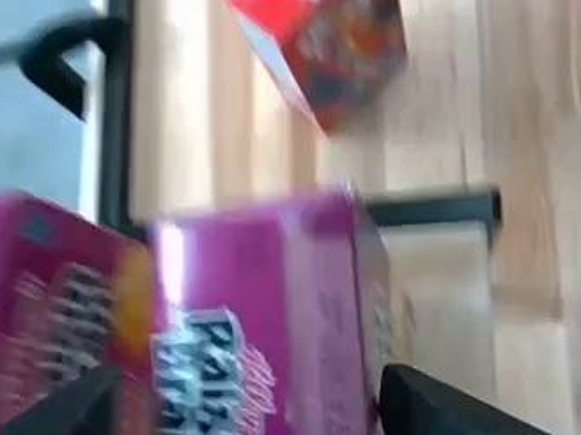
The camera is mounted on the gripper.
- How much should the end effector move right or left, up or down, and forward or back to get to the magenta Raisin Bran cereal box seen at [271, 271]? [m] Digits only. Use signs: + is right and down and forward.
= 0.000, -0.027, -0.009
